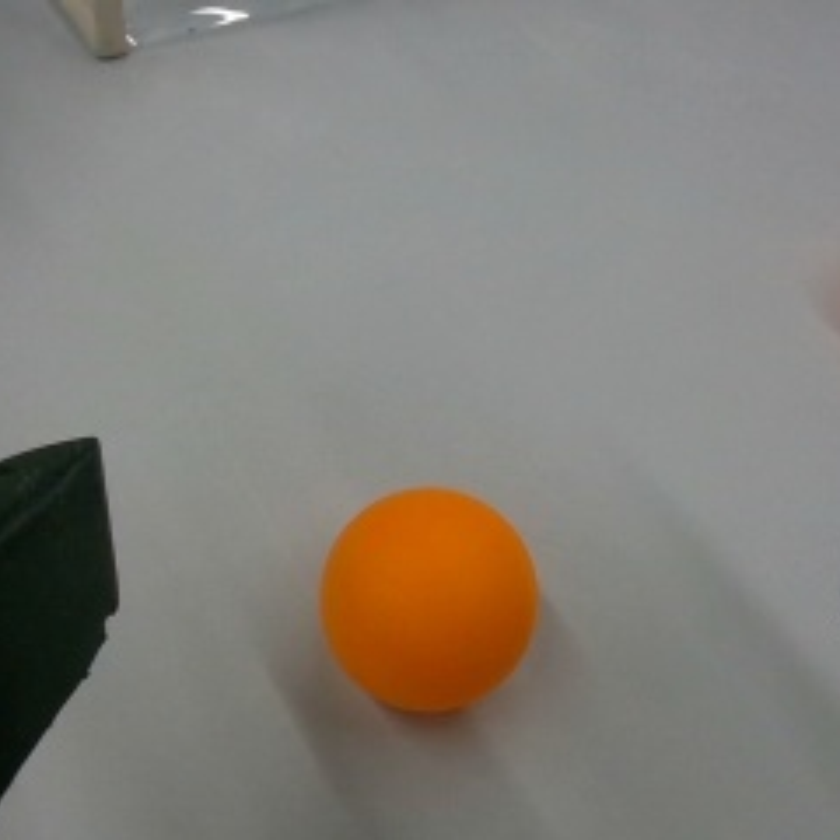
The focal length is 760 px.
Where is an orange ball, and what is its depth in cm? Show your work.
Position in the image: (428, 603)
Edges: (430, 488), (430, 712)
Span in the image = 712 - 488 = 224 px
Physical span: about 3.9 cm
Distance = focal length * physical span / span in the image = 760 * 3.9 / 224 = 13.2 cm
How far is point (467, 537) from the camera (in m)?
0.130
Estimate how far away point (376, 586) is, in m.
0.127
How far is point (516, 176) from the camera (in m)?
0.243
